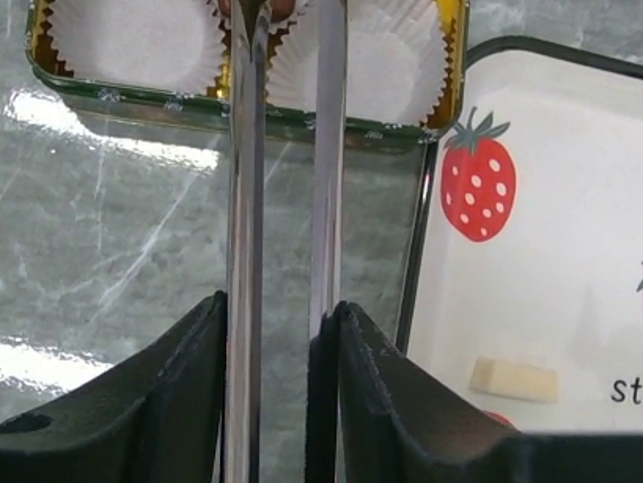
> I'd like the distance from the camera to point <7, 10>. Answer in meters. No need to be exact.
0.27
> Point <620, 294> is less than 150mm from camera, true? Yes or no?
no
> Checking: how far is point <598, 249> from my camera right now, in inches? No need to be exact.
12
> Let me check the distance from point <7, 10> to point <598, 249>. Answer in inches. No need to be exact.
12
